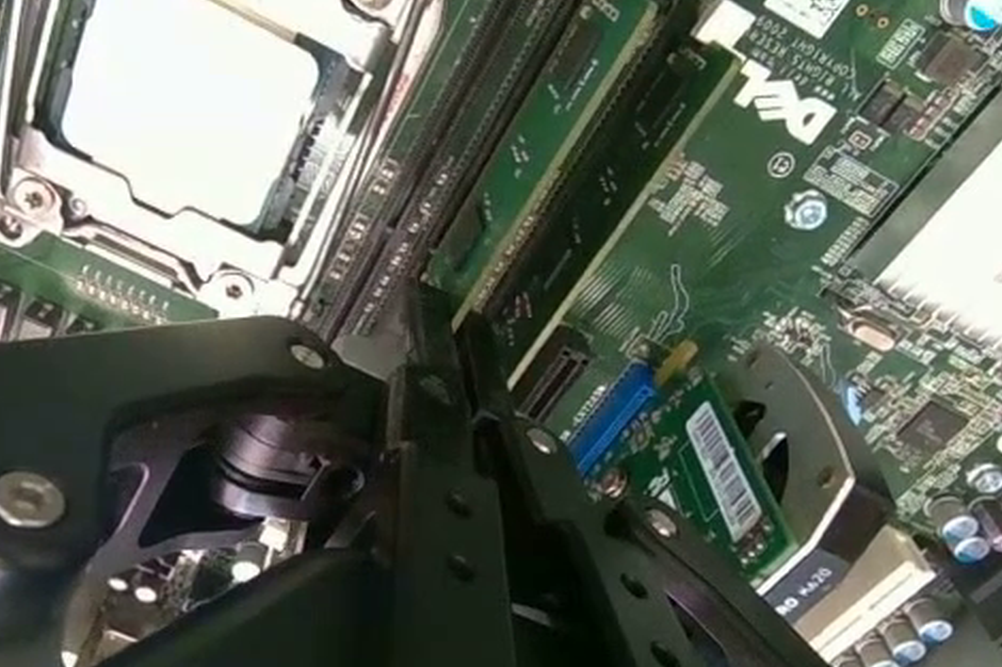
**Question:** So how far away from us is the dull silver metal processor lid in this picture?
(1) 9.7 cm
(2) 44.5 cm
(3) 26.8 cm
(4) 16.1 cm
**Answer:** (4) 16.1 cm

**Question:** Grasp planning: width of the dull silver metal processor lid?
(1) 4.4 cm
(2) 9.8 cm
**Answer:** (1) 4.4 cm

